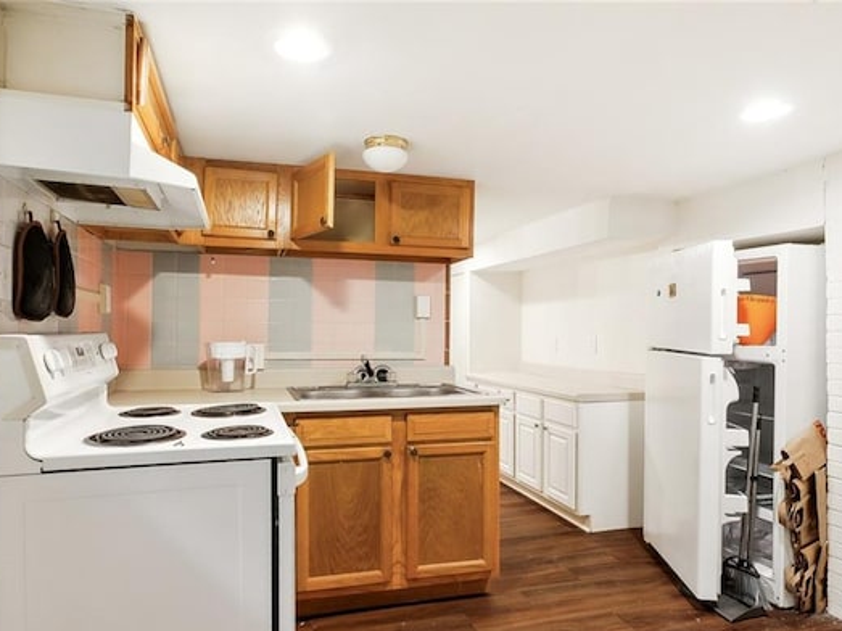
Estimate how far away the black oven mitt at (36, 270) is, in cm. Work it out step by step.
Endpoints: (33, 219), (33, 321)
Actual size: about 29.5 cm
Apparent size = 321 - 219 = 102 px
Focal length: about 540 px
Depth = focal length * actual size / apparent size = 540 * 29.5 / 102 = 156.2 cm
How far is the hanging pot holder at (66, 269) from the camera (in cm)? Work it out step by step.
Endpoints: (60, 222), (61, 317)
Actual size: about 31.1 cm
Apparent size = sqrt((61 - 60)^2 + (317 - 222)^2) = 95 px
Depth = focal length * actual size / apparent size = 540 * 31.1 / 95 = 176.8 cm
